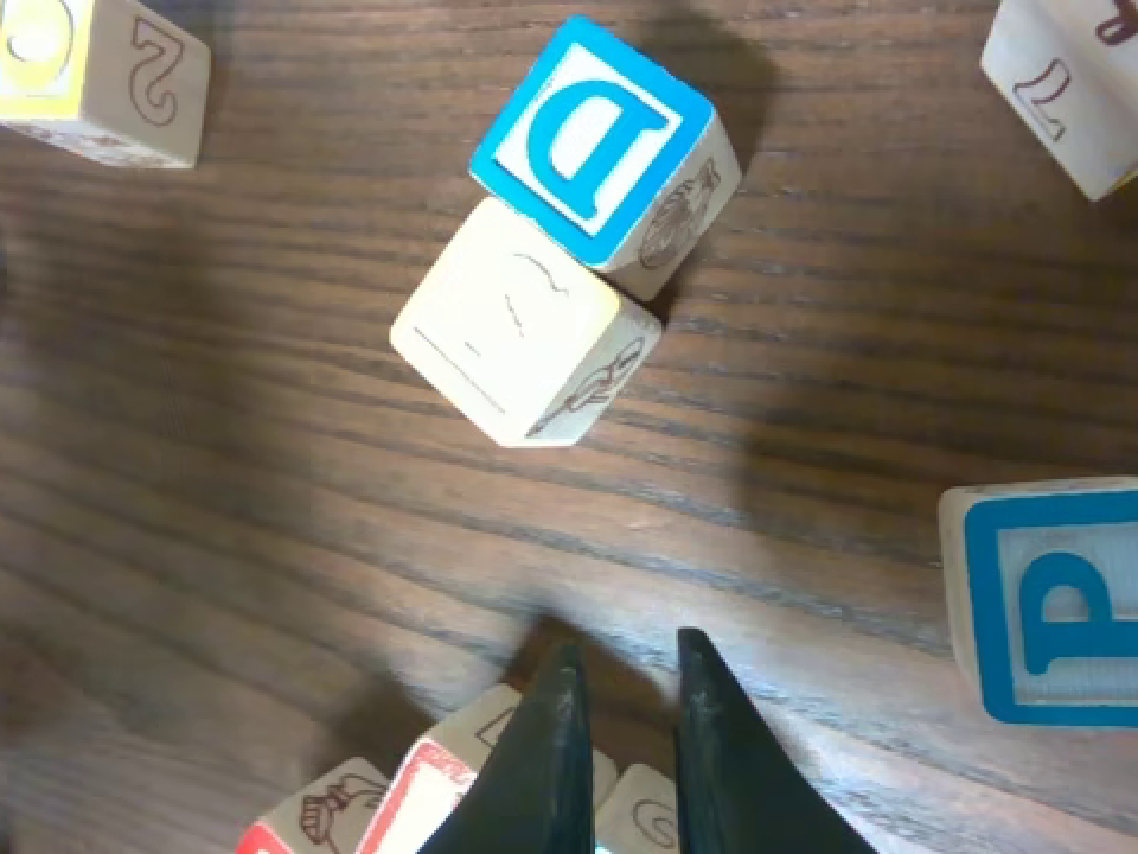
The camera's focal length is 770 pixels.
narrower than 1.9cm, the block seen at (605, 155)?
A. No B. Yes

A. No

